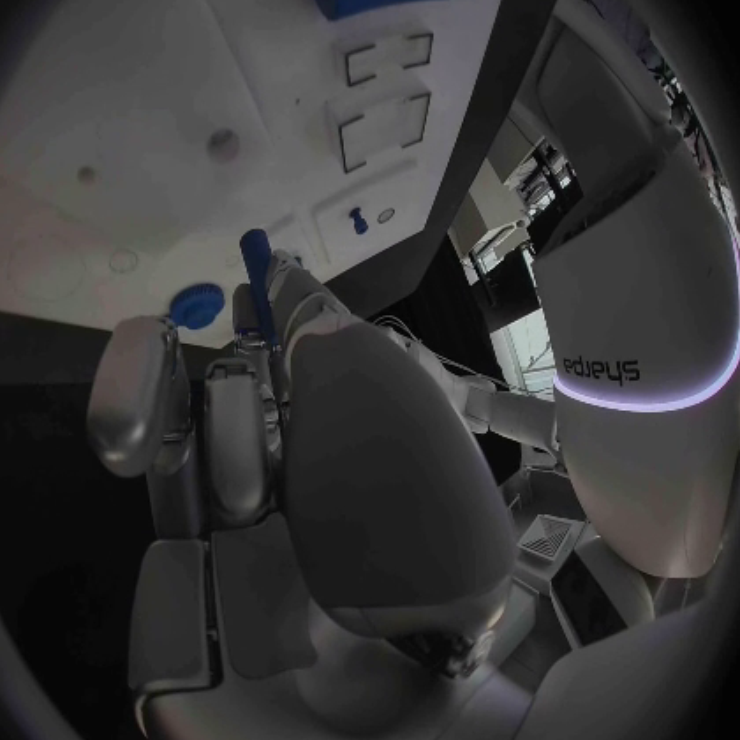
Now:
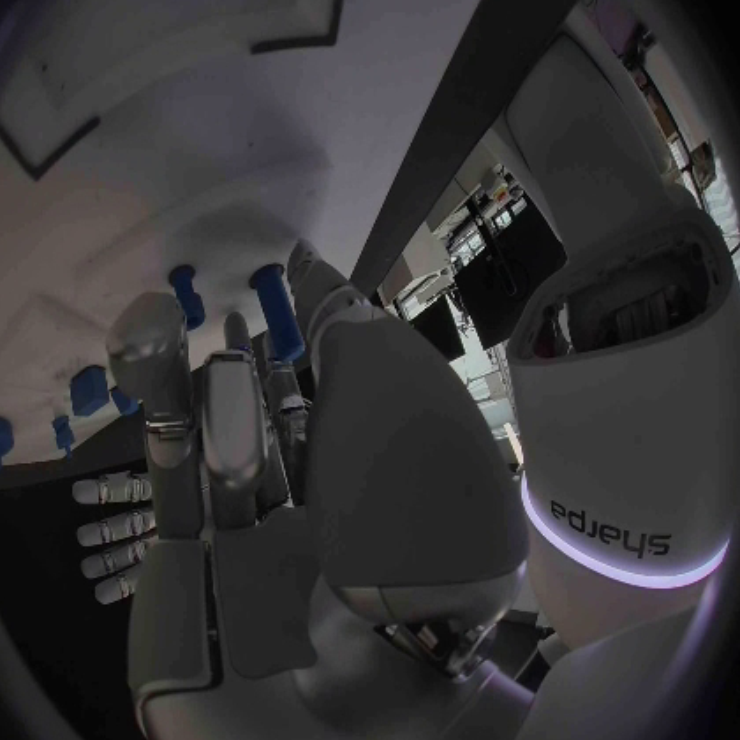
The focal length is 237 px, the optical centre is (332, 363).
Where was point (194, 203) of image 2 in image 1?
[367, 183]
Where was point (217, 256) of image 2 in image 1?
[369, 205]
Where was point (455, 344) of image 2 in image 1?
[531, 297]
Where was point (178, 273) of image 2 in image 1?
[354, 211]
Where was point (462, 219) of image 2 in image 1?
[531, 170]
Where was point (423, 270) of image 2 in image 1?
[498, 221]
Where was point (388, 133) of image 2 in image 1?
[442, 145]
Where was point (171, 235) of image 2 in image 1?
[356, 195]
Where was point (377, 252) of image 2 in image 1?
[445, 203]
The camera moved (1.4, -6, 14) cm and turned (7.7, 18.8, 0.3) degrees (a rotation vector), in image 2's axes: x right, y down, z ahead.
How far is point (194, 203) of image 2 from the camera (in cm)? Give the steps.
In image 1: (367, 183)
Lens distortion: too large to triangulate
Estimated depth ≈ 6.8 cm
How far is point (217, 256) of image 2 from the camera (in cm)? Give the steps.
In image 1: (369, 205)
Lens distortion: too large to triangulate
Estimated depth ≈ 9.7 cm
